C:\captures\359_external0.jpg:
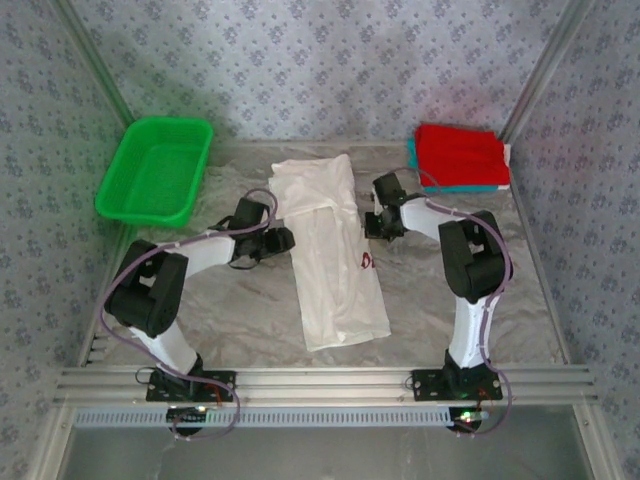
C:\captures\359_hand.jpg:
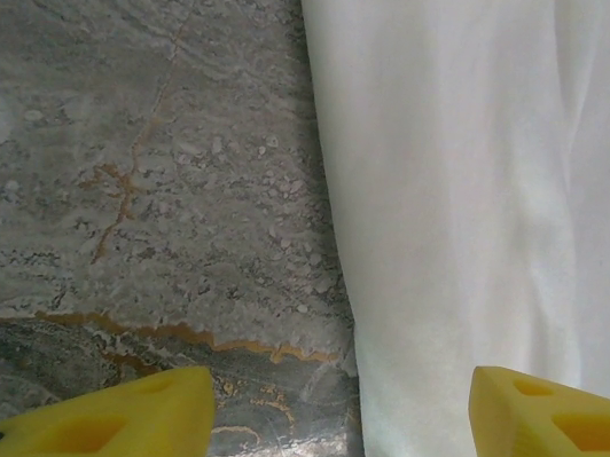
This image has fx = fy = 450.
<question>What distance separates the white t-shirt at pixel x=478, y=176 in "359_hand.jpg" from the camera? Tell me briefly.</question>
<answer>Looks like 138 mm.</answer>
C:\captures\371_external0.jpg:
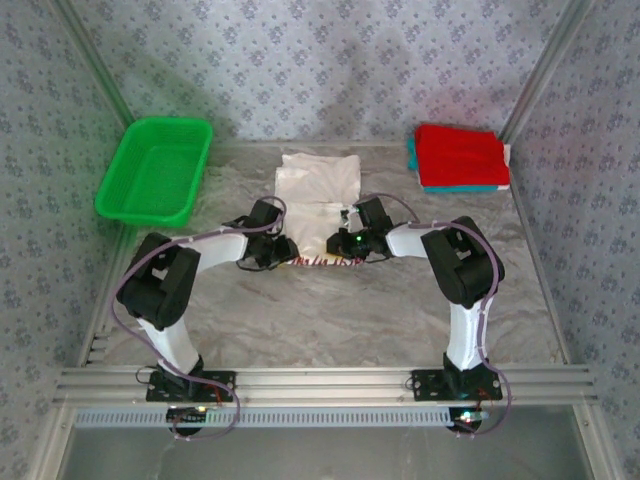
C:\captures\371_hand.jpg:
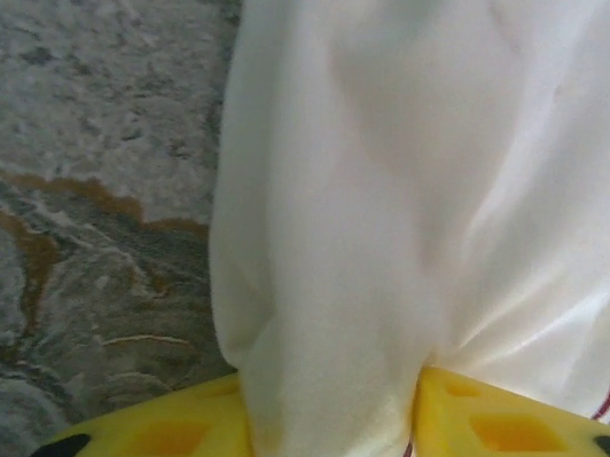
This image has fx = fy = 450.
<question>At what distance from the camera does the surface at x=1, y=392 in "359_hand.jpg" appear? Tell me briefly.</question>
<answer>Roughly 92 mm from the viewpoint.</answer>
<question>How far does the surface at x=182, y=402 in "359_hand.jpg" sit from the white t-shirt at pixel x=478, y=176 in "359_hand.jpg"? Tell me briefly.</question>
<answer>Roughly 106 mm.</answer>
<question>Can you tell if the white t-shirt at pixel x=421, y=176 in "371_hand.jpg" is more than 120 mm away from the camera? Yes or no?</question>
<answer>no</answer>
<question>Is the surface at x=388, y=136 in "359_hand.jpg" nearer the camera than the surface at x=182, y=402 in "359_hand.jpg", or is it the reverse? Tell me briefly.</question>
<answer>It's the surface at x=182, y=402 in "359_hand.jpg".</answer>
